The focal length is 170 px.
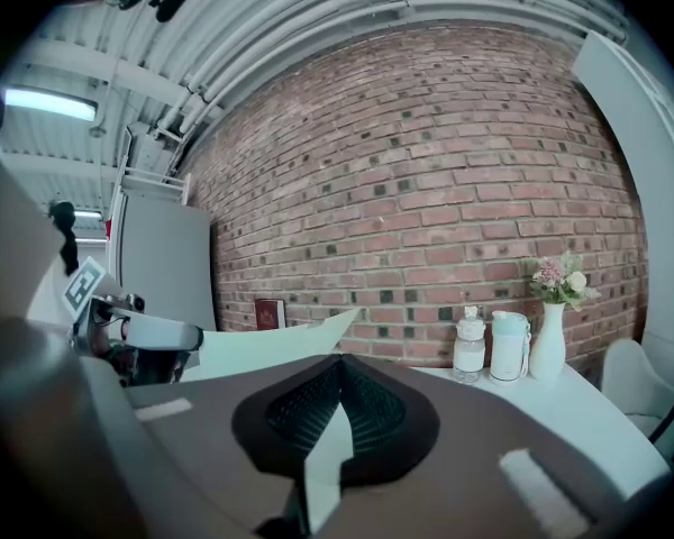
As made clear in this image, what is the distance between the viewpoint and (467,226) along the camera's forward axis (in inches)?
16.16

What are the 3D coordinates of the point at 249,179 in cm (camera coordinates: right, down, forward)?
(-47.9, -49.6, 81.4)

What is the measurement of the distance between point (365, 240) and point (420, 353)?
0.407 metres

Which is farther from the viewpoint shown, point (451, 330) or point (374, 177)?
point (374, 177)

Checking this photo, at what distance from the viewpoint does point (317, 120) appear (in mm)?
623

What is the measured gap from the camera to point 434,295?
459 mm

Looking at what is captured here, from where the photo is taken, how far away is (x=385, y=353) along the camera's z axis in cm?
52.1

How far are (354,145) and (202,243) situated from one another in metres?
0.956

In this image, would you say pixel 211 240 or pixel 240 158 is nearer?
pixel 240 158

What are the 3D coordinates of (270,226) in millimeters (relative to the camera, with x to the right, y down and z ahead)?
(-307, -198, 739)

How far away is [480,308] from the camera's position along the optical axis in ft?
1.301

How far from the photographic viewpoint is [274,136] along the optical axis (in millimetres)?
739

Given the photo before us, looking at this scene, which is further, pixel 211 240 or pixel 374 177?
pixel 211 240

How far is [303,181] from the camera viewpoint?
653 mm

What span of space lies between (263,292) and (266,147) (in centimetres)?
76.2

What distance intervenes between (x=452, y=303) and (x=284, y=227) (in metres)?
0.681

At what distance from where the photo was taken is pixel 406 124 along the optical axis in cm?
46.6

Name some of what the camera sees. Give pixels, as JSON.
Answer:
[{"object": "cover", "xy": [283, 340]}]
